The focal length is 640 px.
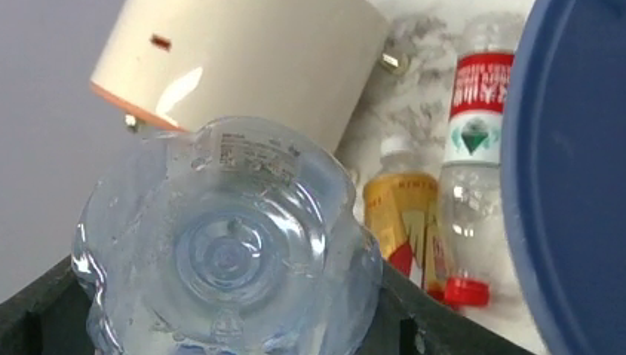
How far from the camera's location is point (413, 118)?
62.6 centimetres

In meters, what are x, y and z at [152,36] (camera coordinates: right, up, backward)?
(-0.134, 0.117, -0.522)

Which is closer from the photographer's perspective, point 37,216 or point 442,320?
point 442,320

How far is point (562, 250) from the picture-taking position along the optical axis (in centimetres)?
20.7

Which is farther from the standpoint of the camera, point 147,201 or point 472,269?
point 472,269

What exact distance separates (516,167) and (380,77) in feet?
1.552

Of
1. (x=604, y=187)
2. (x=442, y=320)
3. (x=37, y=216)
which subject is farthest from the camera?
(x=37, y=216)

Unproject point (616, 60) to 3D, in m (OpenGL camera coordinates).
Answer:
(0.104, 0.041, -0.232)

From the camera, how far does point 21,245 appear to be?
0.874m

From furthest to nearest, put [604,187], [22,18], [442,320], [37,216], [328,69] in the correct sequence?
[37,216] > [22,18] > [328,69] > [604,187] > [442,320]

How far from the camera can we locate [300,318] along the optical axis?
118 mm

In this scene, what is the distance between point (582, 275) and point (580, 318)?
0.67 inches

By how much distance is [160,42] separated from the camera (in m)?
0.516

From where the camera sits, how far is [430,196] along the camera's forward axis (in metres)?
0.535

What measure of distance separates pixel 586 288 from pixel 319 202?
0.391ft

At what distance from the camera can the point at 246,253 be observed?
4.68 inches

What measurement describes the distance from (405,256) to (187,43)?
240 mm

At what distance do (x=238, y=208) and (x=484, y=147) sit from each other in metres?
0.392

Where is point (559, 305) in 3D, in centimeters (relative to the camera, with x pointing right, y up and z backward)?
(7.1, -3.7, -19.3)

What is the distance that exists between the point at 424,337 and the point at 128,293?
0.179 feet

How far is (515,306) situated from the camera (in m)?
0.497

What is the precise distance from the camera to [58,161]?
34.94 inches

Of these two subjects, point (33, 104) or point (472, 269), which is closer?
point (472, 269)
